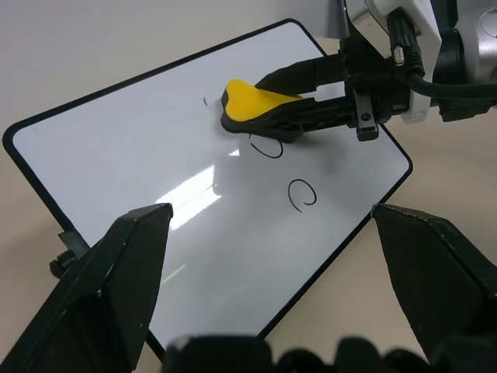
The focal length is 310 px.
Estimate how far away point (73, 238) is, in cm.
16.9
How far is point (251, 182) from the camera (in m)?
0.229
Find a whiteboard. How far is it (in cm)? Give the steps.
Position in the image: (140, 143)
Edges: (141, 75), (309, 283)
Size in pixels = √((309 - 141)² + (283 - 75)²) = 267 px
Actual size ≈ 19.4 cm
Distance from the camera = focal length · actual size / size in pixels = 310 · 19.4 / 267 = 22.5 cm
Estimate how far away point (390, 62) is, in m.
0.188
